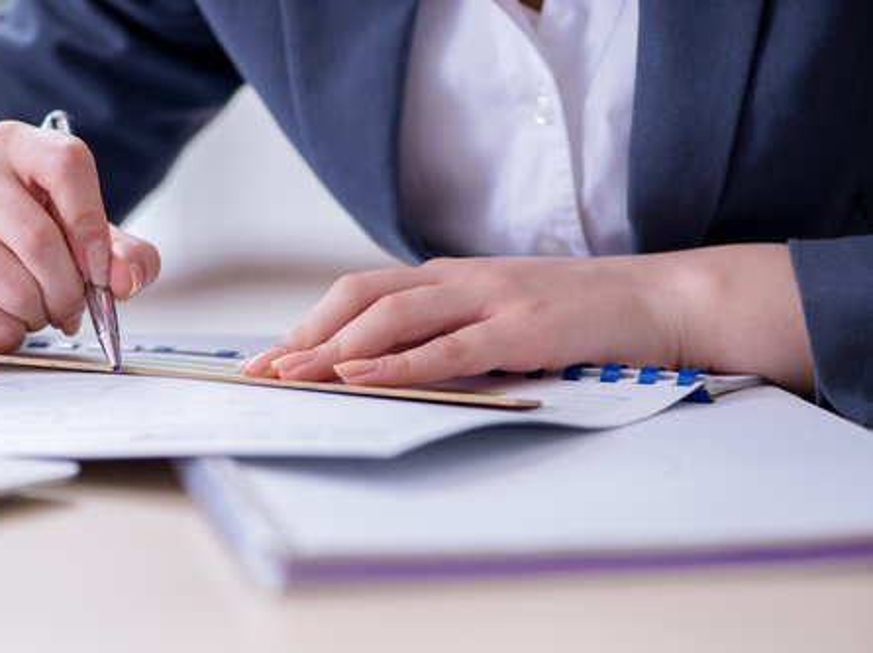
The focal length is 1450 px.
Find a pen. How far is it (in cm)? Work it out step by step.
Position in the image: (95, 291)
Endpoints: (53, 110), (116, 371)
Size in pixels = sqrt((116 - 53)^2 + (371 - 110)^2) = 268 px
True size: about 11.5 cm
Distance = focal length * true size / size in pixels = 1450 * 11.5 / 268 = 62.2 cm
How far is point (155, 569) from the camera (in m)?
0.428
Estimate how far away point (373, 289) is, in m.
0.606
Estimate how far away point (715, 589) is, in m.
0.420
